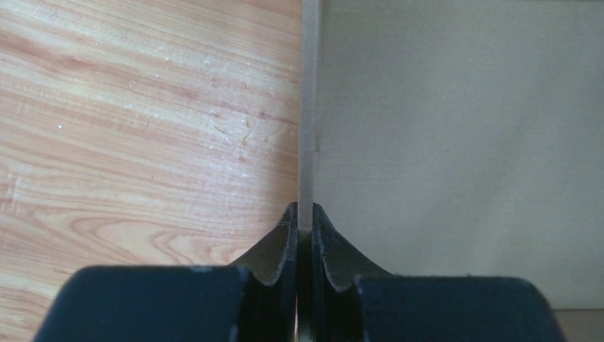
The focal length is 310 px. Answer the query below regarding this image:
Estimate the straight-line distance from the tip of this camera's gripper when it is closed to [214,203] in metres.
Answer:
0.052

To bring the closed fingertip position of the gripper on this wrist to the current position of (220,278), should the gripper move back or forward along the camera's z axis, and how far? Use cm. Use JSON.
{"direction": "back", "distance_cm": 11.7}

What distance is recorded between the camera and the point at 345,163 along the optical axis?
6.42 inches

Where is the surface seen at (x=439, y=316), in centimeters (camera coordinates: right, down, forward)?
(1.3, 1.4, 3.0)

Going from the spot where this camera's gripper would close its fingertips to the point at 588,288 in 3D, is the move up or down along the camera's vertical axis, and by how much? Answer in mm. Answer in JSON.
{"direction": "down", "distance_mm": 53}

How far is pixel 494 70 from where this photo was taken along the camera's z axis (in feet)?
0.508

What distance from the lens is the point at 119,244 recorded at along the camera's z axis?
16.9 centimetres

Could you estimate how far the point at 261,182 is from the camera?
16.5 centimetres

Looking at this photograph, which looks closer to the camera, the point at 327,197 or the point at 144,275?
the point at 144,275

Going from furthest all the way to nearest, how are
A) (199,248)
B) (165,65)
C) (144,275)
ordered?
(199,248) > (165,65) > (144,275)

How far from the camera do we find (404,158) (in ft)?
0.537

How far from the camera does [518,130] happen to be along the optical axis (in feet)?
0.534

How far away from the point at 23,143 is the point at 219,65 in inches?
4.21

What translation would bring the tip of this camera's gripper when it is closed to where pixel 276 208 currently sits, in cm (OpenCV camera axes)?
(-1.5, 0.1, 2.0)

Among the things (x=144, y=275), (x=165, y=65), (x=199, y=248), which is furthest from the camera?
(x=199, y=248)

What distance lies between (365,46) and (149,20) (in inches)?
4.07

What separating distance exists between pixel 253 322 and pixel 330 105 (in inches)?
5.15

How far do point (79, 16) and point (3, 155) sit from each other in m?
0.081

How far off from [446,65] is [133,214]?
0.181 m

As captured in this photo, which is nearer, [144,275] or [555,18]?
[144,275]

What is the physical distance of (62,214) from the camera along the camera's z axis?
163 mm

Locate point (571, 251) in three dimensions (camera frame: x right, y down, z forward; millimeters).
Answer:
(158, 47, 182)

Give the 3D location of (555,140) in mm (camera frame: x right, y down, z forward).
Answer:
(135, -18, 165)

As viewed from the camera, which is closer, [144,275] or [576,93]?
[144,275]

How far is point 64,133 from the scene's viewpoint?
0.153 meters

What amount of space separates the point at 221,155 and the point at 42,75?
0.302 ft

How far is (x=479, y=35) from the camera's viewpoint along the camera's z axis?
15.0 centimetres
